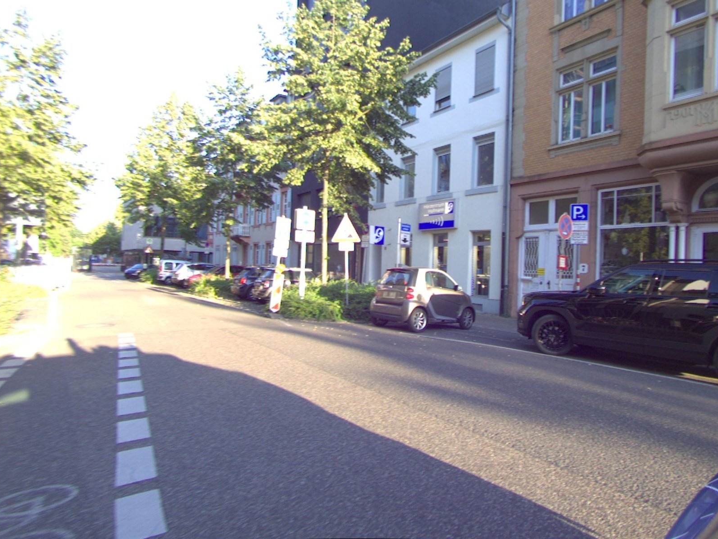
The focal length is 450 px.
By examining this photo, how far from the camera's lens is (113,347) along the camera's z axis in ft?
24.4

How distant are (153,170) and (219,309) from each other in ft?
75.5

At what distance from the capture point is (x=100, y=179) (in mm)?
18656

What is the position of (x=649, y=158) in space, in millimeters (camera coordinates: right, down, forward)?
(6958, -2560, 10624)

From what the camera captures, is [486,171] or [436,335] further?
[486,171]

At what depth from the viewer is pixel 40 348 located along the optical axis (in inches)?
287

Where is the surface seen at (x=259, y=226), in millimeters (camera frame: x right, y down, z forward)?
(-7642, -3214, 34230)

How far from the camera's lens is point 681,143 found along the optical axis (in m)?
9.95

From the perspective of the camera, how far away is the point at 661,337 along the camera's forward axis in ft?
22.4

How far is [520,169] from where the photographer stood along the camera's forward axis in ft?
49.0

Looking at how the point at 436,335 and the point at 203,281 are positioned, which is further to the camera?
the point at 203,281

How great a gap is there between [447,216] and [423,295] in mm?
7397

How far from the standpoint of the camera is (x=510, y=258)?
49.5 ft

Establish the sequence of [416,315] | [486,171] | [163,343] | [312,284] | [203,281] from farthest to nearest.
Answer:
[203,281]
[486,171]
[312,284]
[416,315]
[163,343]

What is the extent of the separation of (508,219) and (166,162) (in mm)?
27303

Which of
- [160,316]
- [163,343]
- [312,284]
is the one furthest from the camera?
[312,284]

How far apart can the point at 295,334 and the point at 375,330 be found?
2071mm

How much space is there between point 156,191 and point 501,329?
97.7 ft

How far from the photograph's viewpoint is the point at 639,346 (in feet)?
23.1

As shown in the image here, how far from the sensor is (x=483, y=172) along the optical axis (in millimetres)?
20546

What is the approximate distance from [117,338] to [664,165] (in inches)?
488

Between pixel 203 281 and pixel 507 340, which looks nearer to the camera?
pixel 507 340

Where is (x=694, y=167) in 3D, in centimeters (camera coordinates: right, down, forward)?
(779, -228, 1027)
